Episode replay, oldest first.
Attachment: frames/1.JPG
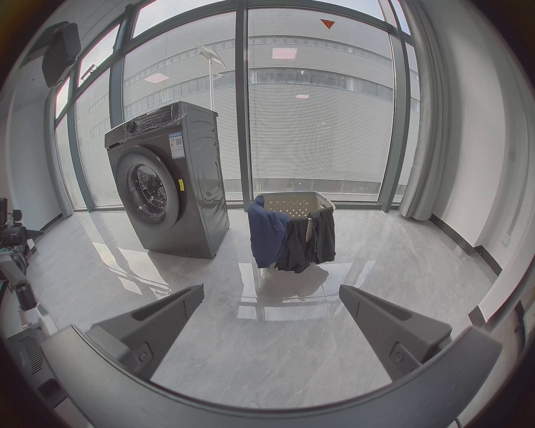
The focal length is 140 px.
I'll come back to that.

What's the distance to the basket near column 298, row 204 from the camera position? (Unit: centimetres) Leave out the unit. 86.0
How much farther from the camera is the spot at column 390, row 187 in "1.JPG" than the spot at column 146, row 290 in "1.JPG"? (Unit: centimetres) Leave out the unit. 61.1
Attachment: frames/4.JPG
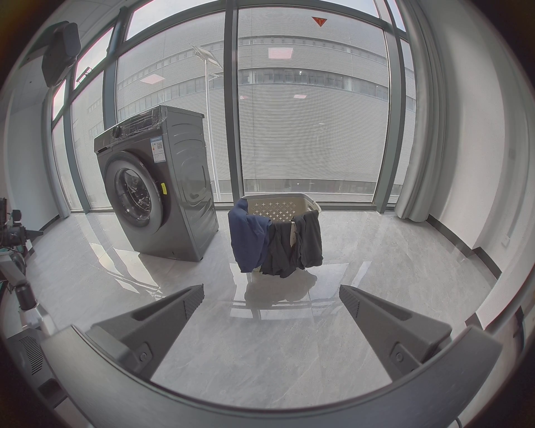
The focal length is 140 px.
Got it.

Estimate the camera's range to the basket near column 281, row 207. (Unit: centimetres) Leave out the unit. 84.2
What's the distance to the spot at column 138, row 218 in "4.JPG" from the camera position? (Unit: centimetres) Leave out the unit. 65.3
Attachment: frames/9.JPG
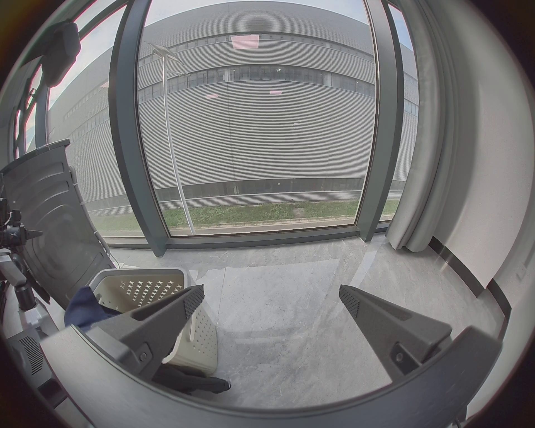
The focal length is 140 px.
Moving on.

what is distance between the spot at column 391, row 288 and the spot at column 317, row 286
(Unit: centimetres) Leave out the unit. 42.8
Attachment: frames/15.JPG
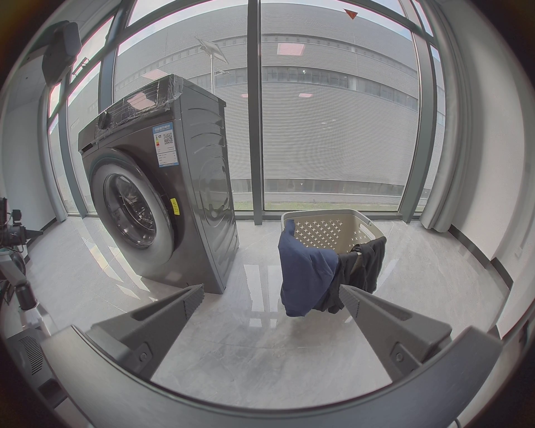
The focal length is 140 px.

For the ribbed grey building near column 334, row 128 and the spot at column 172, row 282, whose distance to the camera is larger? ribbed grey building near column 334, row 128
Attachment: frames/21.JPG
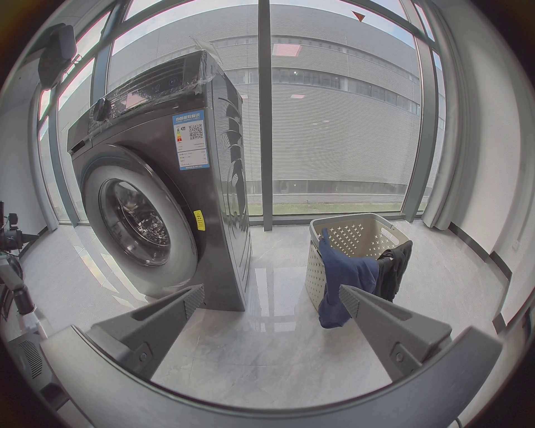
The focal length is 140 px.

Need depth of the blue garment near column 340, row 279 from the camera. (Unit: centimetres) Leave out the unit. 33.2
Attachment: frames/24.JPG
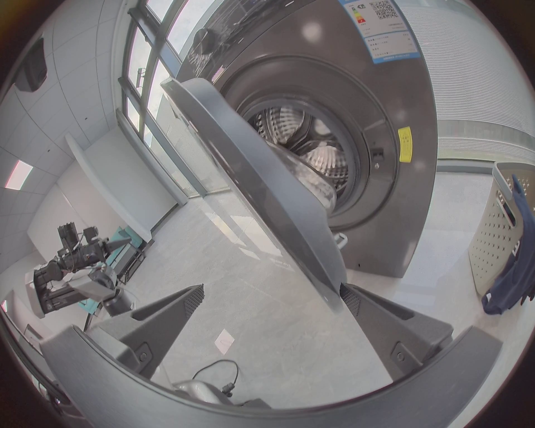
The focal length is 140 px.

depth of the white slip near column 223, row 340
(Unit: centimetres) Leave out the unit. 51.0
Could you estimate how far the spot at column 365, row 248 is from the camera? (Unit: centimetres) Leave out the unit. 36.1
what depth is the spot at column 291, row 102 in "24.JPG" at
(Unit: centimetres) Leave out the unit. 20.4
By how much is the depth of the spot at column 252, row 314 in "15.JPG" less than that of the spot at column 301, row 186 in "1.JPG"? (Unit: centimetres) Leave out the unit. 85.5
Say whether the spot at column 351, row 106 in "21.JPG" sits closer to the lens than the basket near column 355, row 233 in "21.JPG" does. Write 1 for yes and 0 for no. 0
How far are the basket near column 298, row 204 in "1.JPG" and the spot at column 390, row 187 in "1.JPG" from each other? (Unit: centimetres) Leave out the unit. 114.3
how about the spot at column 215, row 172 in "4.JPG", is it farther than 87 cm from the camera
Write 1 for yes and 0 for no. 1
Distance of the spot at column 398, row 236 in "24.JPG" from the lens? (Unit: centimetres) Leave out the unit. 26.5
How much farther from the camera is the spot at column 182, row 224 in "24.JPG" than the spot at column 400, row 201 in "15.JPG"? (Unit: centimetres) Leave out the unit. 96.1
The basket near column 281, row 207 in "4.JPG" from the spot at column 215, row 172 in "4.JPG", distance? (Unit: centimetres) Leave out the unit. 81.3
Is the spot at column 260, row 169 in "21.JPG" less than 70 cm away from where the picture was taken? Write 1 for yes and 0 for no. 0
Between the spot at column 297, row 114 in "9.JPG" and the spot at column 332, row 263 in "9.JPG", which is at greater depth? spot at column 332, row 263 in "9.JPG"
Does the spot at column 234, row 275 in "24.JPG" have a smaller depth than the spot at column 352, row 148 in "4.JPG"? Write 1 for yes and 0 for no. 1
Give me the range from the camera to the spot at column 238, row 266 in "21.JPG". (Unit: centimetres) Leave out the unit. 46.3
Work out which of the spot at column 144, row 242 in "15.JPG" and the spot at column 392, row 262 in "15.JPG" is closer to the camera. spot at column 144, row 242 in "15.JPG"
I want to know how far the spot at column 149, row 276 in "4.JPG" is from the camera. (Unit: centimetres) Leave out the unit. 67.4
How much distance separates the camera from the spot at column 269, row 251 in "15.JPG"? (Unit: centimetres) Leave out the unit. 89.9
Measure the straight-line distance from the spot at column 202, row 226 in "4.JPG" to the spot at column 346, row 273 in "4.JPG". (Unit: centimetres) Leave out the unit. 88.3
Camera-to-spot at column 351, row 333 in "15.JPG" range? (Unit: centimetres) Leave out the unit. 42.8
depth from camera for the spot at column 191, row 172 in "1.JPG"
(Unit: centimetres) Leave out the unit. 57.7
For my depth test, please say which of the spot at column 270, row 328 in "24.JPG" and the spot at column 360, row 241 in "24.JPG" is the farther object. spot at column 270, row 328 in "24.JPG"
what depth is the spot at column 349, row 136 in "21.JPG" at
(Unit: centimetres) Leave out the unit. 93.0
